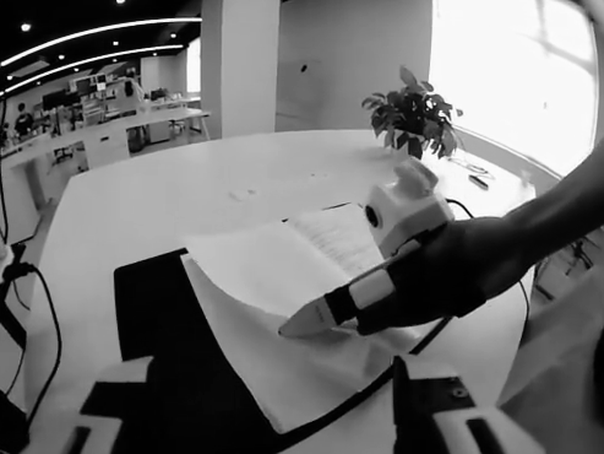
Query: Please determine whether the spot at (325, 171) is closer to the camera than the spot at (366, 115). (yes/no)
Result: yes
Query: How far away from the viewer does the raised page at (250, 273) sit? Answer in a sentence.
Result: The raised page at (250, 273) sits 341 millimetres from the camera.
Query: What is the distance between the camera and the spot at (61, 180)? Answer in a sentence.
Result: The camera is separated from the spot at (61, 180) by 2588 millimetres.
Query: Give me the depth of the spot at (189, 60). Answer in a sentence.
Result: The range from the camera to the spot at (189, 60) is 5398 millimetres.
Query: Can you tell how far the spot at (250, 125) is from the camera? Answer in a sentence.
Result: In this image, the depth of the spot at (250, 125) is roughly 2847 millimetres.
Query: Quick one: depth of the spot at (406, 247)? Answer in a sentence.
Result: The spot at (406, 247) lies at roughly 196 millimetres from the camera.
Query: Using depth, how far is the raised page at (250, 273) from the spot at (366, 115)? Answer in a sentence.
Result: The distance of the raised page at (250, 273) from the spot at (366, 115) is about 2807 millimetres.
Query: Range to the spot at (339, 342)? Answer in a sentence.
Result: By my estimate, the spot at (339, 342) is 255 millimetres from the camera.
